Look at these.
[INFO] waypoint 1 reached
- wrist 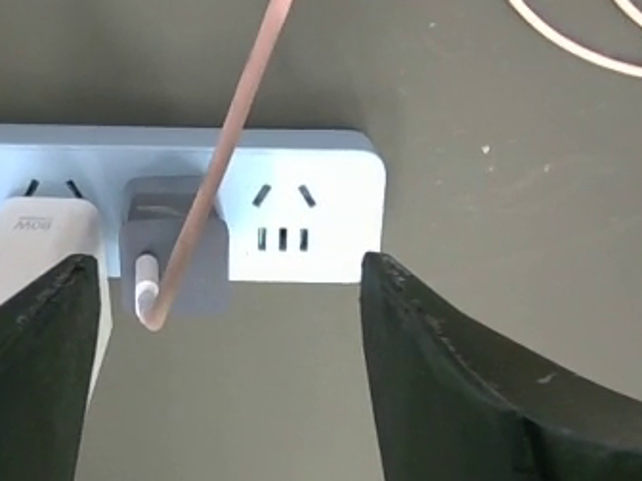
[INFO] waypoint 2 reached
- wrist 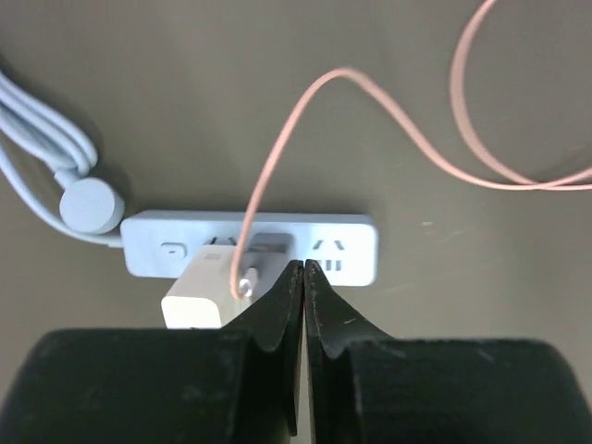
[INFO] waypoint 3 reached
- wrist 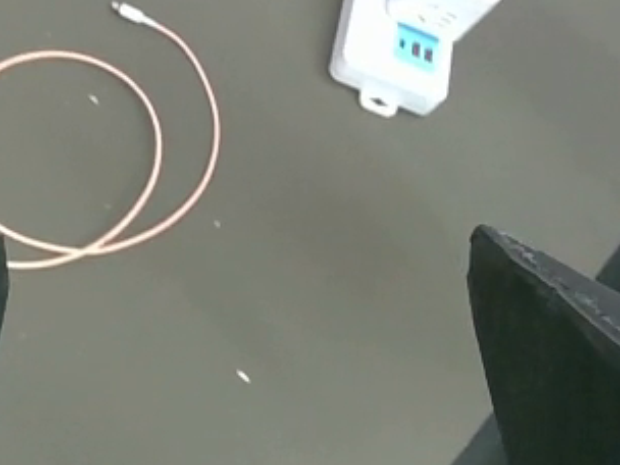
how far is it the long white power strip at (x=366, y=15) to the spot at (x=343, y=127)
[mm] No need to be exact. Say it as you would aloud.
eighty-one millimetres
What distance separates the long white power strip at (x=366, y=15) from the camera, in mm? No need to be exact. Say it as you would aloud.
five hundred forty-four millimetres
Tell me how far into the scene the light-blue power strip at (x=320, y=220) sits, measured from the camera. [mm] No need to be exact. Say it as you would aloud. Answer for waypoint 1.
two hundred twenty-seven millimetres
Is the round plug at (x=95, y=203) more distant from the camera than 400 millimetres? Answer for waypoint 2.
no
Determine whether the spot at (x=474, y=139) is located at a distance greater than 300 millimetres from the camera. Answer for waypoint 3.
yes
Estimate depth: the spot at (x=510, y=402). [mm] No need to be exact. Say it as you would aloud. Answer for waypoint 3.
one hundred thirty-two millimetres
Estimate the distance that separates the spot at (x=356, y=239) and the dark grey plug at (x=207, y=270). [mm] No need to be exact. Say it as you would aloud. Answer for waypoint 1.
fifty-five millimetres
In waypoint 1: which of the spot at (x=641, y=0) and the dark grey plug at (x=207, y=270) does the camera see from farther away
the spot at (x=641, y=0)
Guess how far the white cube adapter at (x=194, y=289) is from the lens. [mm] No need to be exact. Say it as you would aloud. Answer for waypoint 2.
one hundred ninety-two millimetres
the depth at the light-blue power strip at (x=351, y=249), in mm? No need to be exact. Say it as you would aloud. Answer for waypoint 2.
two hundred thirty-one millimetres
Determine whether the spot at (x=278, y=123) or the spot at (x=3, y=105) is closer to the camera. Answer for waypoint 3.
the spot at (x=3, y=105)
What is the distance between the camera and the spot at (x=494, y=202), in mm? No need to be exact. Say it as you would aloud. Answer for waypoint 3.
five hundred sixty-eight millimetres
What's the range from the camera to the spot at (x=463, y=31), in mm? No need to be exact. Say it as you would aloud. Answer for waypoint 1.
two hundred thirty-three millimetres
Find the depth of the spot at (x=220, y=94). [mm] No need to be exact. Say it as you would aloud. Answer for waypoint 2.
two hundred thirty-eight millimetres
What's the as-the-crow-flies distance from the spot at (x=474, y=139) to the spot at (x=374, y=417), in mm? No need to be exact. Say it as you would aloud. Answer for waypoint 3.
two hundred seventeen millimetres
